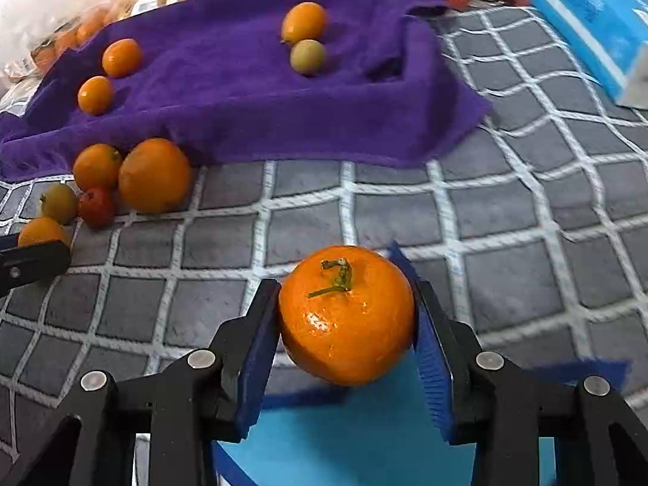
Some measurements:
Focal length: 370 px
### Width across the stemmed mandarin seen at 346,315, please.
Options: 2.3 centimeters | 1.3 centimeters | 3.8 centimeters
3.8 centimeters

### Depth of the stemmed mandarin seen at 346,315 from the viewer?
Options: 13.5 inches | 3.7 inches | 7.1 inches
3.7 inches

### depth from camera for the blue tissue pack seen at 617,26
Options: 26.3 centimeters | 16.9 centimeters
16.9 centimeters

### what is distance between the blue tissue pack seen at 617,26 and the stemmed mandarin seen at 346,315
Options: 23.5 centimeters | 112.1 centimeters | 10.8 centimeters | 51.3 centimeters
23.5 centimeters

